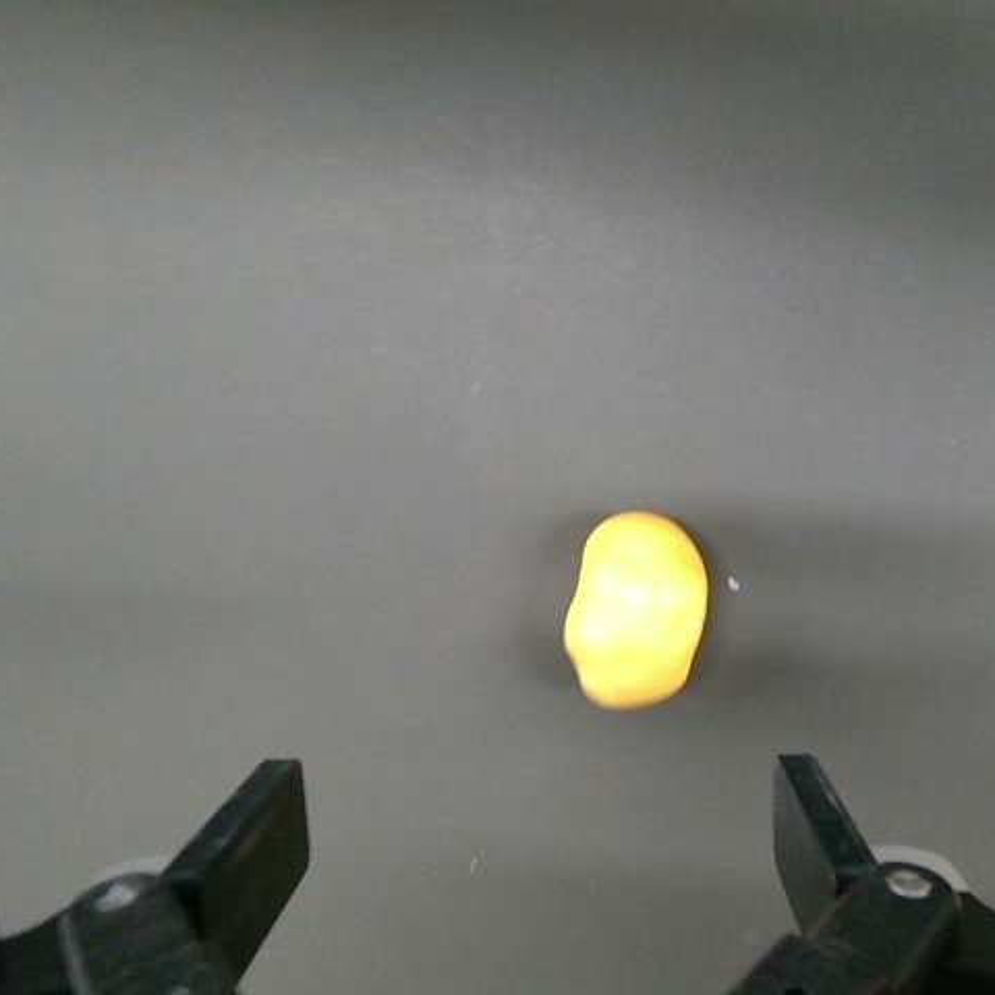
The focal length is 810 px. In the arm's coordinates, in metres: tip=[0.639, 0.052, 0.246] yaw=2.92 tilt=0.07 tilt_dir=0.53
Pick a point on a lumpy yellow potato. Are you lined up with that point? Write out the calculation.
Lumpy yellow potato: pixel (635, 620)
Where the gripper would land: (595, 577)
Gap right in the picture ≈ 0.018 m
Gap up in the picture ≈ -0.018 m
Picture right, in the arm's axes = (cos(yaw), sin(yaw)) = (cos(2.92), sin(2.92)) = (-0.976, 0.220)
Picture up, in the arm's axes = (-sin(yaw), cos(yaw)) = (-0.220, -0.976)
Move = gap right × picture right + gap up × picture up = 0.018 × (-0.976, 0.220) + (-0.018) × (-0.220, -0.976) = (-0.014, 0.022) m
New position = tip + move = (0.639, 0.052) + (-0.014, 0.022) = (0.625, 0.074) m
Distance to move = √((-0.014)² + 0.022²) = 0.026 m
Lined up (within 0.02 m)? 0.026 ≥ 0.02, so no
